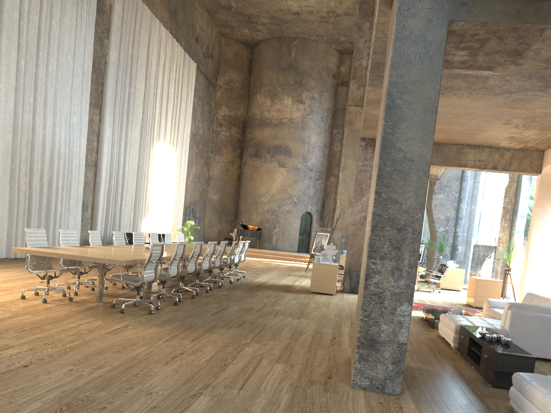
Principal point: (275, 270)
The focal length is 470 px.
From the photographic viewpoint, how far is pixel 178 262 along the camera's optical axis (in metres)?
7.92

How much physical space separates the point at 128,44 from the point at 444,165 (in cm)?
1097

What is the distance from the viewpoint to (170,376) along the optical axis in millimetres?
4102

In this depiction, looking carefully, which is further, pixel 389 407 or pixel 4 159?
pixel 4 159

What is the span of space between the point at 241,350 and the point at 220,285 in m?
5.15

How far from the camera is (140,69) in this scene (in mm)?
16501

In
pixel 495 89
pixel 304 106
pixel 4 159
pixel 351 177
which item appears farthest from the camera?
pixel 304 106

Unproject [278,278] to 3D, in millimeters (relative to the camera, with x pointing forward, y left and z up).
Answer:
(13717, -86, -244)

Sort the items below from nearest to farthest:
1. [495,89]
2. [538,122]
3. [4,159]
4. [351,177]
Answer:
[495,89]
[538,122]
[4,159]
[351,177]

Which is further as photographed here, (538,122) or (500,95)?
(538,122)

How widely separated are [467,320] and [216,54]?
75.0ft

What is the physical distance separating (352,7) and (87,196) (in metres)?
14.7

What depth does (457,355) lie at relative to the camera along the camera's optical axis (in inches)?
239

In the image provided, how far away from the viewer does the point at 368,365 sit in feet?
14.0

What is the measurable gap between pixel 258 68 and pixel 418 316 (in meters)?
21.0

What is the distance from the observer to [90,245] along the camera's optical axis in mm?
8467

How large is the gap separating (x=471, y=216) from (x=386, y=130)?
83.6 ft

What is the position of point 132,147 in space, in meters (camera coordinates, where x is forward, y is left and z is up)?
(16.60, 5.03, 4.31)

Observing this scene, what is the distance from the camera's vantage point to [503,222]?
15.4 m

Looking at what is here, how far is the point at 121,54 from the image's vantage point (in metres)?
15.1

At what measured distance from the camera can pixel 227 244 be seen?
2673 centimetres

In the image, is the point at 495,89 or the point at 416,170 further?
the point at 495,89

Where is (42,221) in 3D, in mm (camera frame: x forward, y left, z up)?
(12140, 5988, 1248)
